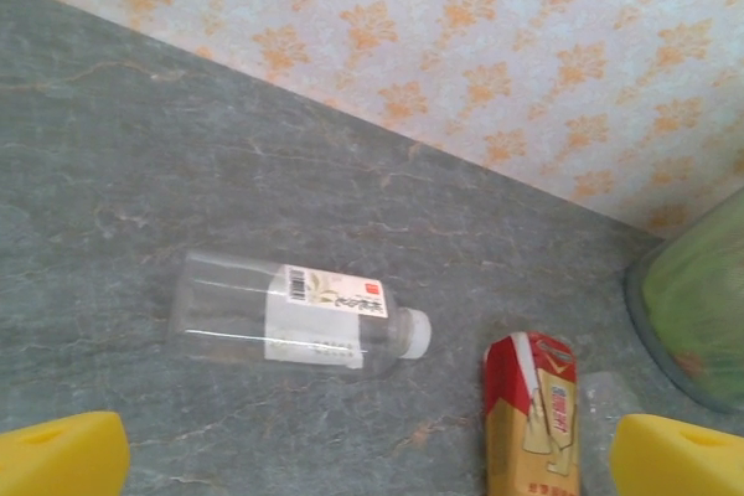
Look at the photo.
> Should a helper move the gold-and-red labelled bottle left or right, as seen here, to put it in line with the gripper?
left
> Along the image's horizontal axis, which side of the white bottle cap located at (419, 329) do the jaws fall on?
left
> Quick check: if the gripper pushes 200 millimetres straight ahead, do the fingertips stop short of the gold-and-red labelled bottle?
Yes
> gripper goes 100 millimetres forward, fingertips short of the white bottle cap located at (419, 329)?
Yes
